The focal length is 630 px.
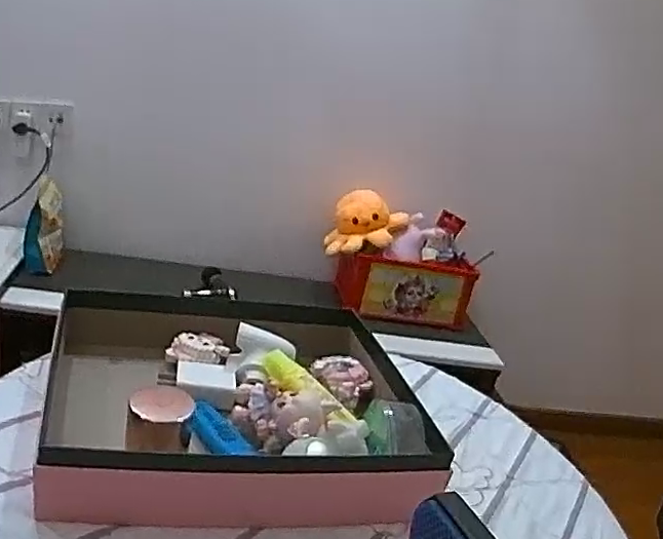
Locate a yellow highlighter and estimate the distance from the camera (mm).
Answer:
(297, 378), 492 mm

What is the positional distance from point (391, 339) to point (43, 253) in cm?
83.6

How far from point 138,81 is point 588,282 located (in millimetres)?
1433

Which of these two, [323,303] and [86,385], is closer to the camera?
[86,385]

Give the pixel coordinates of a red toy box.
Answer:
[416,292]

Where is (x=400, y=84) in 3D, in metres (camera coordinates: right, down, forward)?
(0.196, -0.468, 1.583)

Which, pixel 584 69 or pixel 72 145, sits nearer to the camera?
pixel 72 145

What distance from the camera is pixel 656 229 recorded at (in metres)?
1.865

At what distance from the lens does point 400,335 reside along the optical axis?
1.496 m

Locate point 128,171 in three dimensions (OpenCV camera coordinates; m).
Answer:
(-0.503, -0.252, 1.528)

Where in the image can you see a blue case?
[219,433]

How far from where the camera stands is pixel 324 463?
0.386m

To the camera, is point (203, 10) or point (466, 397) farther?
point (203, 10)

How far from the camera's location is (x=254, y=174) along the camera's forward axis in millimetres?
1593

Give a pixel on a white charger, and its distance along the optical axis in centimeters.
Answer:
(205, 375), 50.1 centimeters

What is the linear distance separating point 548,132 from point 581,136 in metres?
0.116

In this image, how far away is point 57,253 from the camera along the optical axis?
144.2 centimetres

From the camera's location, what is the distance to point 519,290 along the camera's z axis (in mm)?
1845

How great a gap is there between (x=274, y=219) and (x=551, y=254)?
83.9 centimetres

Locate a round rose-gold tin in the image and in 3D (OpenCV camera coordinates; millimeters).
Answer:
[160, 406], at (-112, 91, 403)

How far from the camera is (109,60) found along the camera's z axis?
1.426 metres

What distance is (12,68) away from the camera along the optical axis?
1.380 m

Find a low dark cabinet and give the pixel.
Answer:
[285,289]
